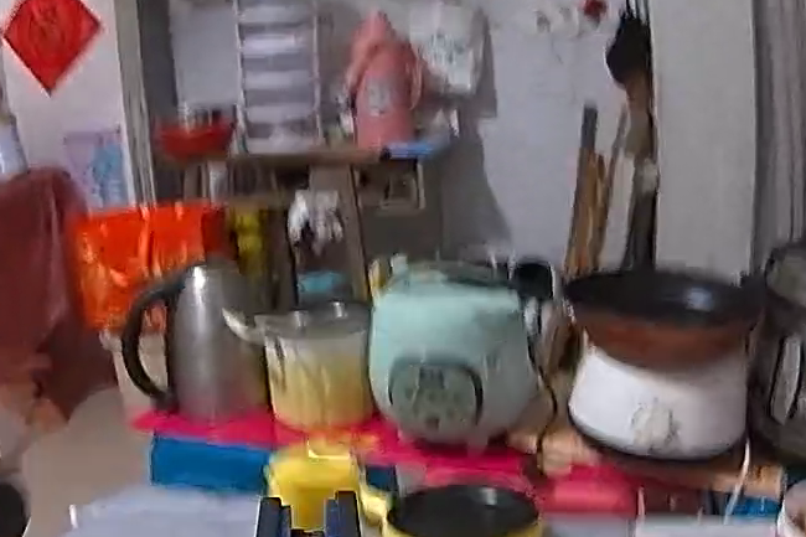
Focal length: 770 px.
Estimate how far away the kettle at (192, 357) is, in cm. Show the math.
Physical span ≈ 21.9 cm
Edges: (182, 269), (200, 420)
Span in pixels = √((200 - 182)² + (420 - 269)²) = 152 px
Distance from the camera = focal length × physical span / span in pixels = 770 × 21.9 / 152 = 110.9 cm
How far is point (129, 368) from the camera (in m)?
1.103
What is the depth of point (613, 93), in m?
2.148
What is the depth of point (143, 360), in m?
1.131
